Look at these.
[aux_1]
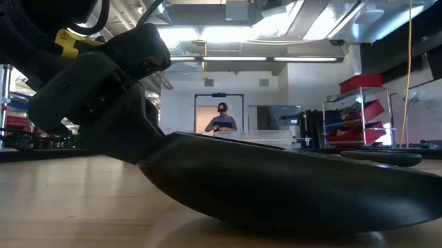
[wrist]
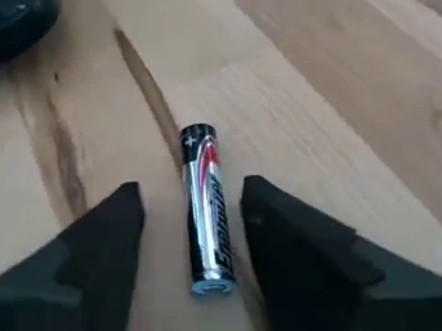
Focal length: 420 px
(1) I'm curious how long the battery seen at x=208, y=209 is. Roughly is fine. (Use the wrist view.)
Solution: About 0.04 m
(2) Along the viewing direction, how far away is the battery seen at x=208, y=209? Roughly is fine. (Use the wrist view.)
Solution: About 0.10 m
